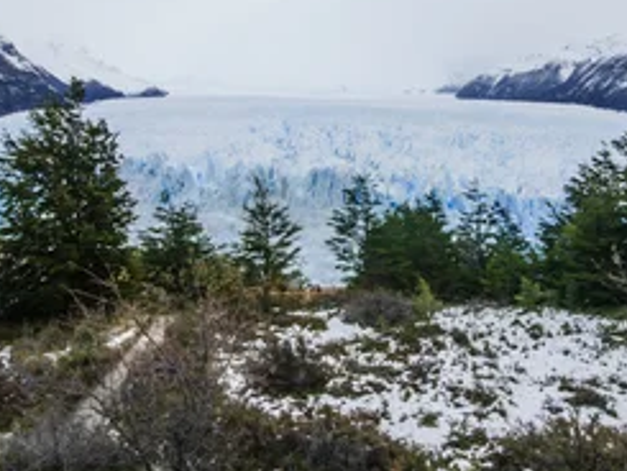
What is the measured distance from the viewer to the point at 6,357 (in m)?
12.9

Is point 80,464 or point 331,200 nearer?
point 80,464

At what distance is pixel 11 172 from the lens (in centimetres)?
1684

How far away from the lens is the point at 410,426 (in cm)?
1092

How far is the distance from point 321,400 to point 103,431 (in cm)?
452

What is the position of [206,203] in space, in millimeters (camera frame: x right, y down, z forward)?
(-5820, -1990, 37195)

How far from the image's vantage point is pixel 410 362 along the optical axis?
546 inches

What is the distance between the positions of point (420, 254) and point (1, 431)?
1994 cm

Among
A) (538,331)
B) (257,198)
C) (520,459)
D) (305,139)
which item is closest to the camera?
(520,459)

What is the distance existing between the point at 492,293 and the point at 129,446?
2123 centimetres

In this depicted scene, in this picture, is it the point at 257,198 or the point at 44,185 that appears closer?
the point at 44,185

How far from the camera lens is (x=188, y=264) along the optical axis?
2134 cm

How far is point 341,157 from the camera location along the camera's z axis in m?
38.0

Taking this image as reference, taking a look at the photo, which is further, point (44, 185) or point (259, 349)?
point (44, 185)

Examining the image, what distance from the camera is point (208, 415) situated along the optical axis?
7.45 metres

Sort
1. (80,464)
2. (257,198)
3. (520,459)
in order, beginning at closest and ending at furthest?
1. (80,464)
2. (520,459)
3. (257,198)

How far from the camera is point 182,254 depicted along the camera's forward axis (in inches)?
937

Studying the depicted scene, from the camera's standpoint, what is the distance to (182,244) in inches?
942

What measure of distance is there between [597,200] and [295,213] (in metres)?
19.6

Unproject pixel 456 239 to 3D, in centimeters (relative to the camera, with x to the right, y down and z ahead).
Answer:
(738, 5, 3315)

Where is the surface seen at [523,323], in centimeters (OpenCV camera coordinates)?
(550, 220, 1711)

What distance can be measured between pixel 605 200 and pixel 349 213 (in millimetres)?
14352

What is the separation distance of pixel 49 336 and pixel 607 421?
10792 mm
